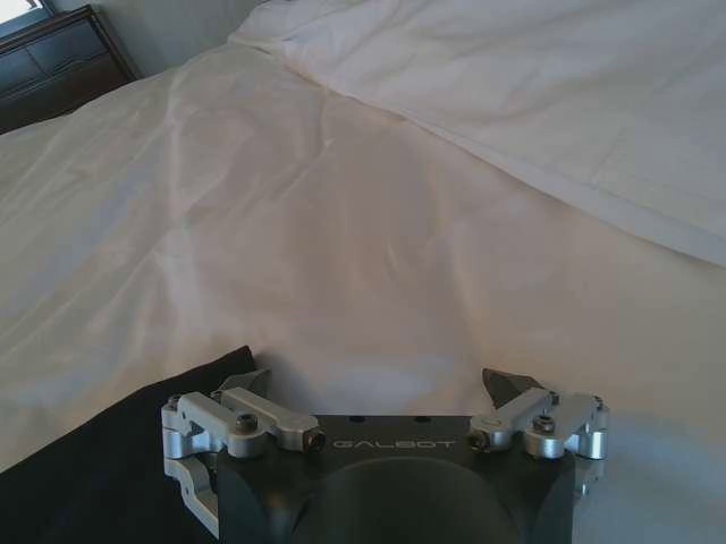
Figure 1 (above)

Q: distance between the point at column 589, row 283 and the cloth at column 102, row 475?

Around 24.2 centimetres.

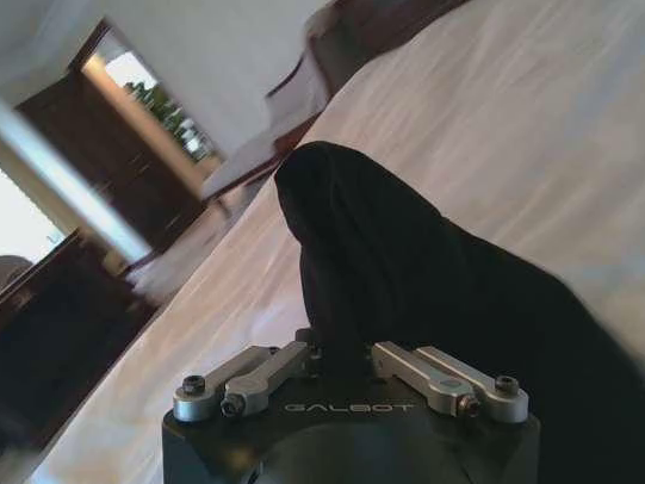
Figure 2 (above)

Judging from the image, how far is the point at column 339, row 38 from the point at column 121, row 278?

Close to 228.0 centimetres.

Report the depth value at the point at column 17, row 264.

Looks like 383.5 centimetres.

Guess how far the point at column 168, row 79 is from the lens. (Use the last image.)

Its depth is about 426.2 centimetres.

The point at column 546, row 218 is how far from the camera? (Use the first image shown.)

The depth is 24.9 centimetres.

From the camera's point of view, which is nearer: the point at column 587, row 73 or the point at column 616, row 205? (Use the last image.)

The point at column 616, row 205 is the nearer one.

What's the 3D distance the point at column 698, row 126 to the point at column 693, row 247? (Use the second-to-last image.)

Estimated: 5.1 centimetres.

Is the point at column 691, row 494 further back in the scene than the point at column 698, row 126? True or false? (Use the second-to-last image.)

False.

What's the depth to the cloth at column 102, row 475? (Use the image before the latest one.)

20.3 centimetres from the camera.

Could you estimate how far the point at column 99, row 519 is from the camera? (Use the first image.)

That's 19.1 centimetres.

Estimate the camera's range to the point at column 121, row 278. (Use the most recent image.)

It's 336.1 centimetres away.

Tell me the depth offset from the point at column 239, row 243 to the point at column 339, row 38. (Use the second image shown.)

Depth difference is 217.1 centimetres.

